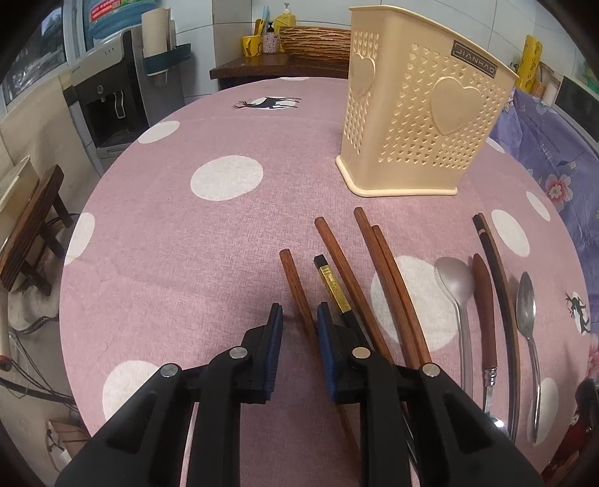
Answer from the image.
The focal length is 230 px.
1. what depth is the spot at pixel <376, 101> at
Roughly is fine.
12cm
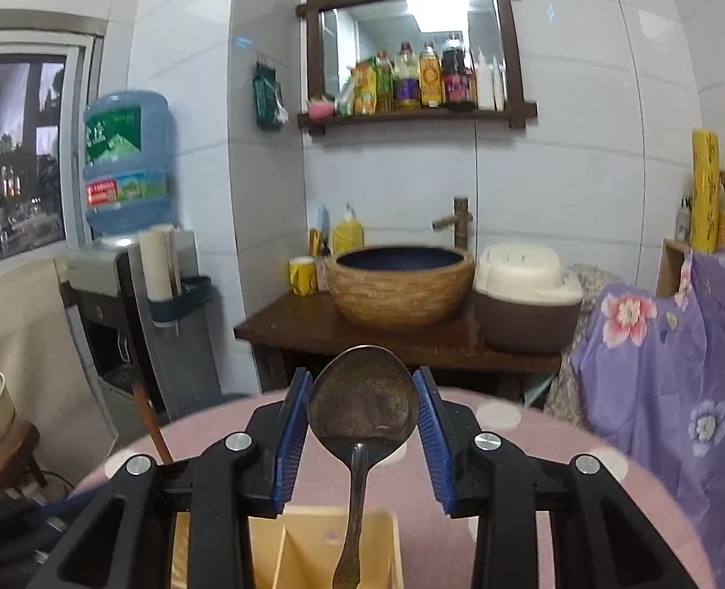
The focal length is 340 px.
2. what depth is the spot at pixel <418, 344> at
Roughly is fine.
72cm
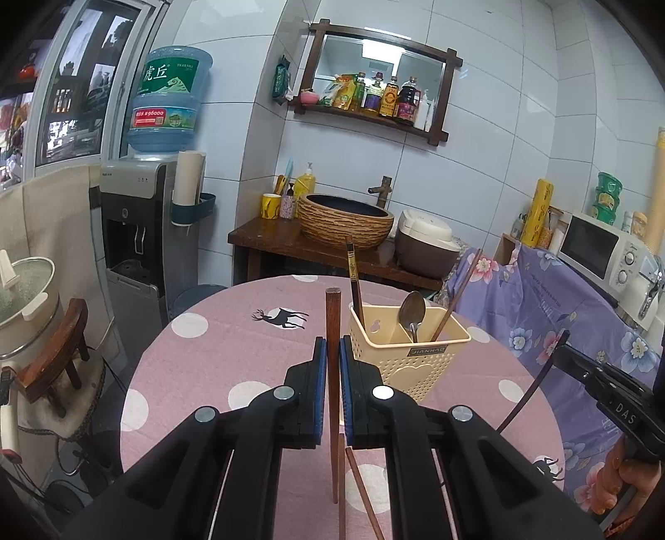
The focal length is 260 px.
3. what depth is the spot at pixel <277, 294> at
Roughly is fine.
56cm
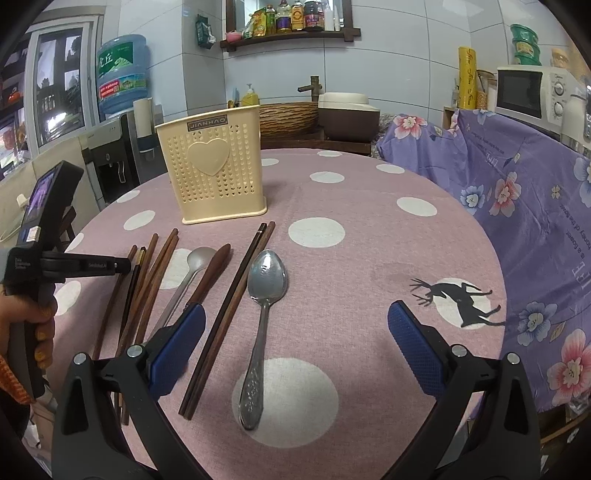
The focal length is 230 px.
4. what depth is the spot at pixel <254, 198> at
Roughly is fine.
31cm
